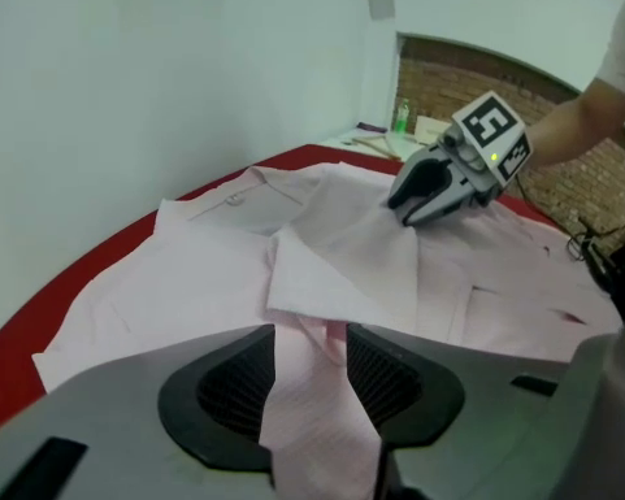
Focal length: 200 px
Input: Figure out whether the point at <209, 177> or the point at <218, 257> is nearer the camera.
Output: The point at <218, 257>
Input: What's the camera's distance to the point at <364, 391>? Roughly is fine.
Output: 3in
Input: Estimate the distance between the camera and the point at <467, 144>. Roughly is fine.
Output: 7in
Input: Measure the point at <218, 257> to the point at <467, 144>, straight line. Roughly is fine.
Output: 12in
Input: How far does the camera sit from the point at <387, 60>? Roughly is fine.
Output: 32in
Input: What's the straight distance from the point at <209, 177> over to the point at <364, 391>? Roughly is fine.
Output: 16in
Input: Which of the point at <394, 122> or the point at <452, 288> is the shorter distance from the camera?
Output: The point at <452, 288>
